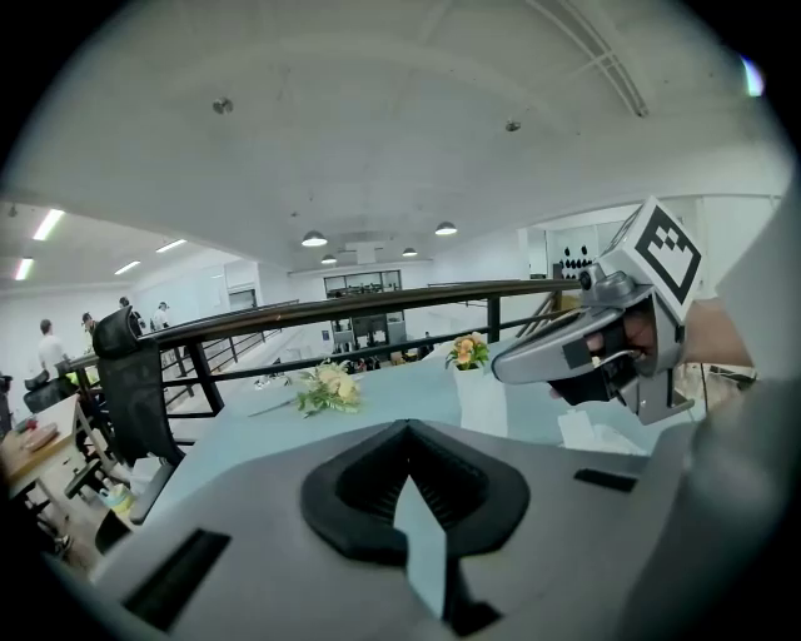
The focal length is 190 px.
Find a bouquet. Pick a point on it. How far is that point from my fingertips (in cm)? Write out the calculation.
Where the fingertips would meet: at (417, 411), depth ≈ 11.0 cm
Bouquet: at (471, 352), depth ≈ 44.6 cm
Ahead = object depth - fingertip depth = 44.6 - 11.0 = 33.6 cm
Right of the fingertips ≈ 15.5 cm
Down from the fingertips ≈ 1.5 cm
Distance = √(ahead² + right² + down²) = √(33.6² + 15.5² + 1.5²) = 37.0 cm
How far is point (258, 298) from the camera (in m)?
4.107
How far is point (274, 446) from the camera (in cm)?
30.5
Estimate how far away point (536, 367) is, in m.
0.113
